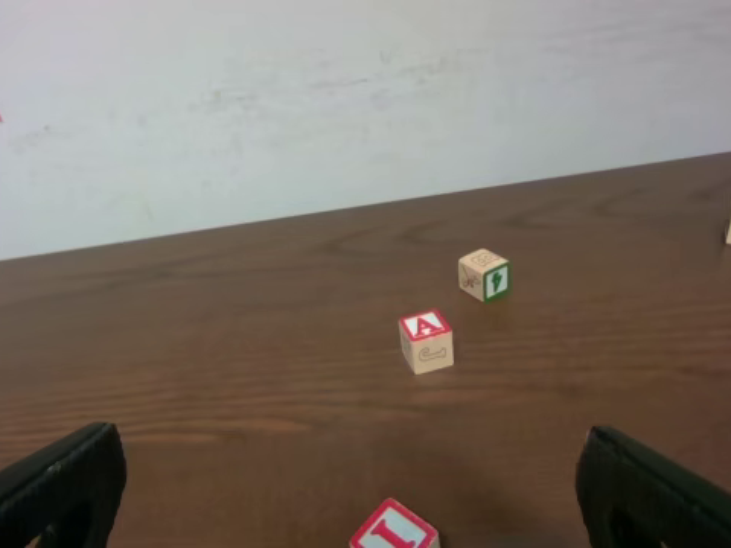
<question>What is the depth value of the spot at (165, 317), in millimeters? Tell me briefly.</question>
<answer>From where the picture was taken, the spot at (165, 317) is about 461mm away.</answer>
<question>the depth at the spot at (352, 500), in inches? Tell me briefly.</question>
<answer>The spot at (352, 500) appears at a camera distance of 10.7in.</answer>
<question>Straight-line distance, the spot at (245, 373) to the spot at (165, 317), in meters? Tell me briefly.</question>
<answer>The spot at (245, 373) and the spot at (165, 317) sit about 0.135m from each other.</answer>
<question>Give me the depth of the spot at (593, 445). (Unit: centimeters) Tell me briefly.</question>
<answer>In this image, the depth of the spot at (593, 445) is roughly 9.2cm.</answer>
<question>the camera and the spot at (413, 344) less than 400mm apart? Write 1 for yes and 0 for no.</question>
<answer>1</answer>
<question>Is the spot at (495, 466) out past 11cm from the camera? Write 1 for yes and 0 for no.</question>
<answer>1</answer>
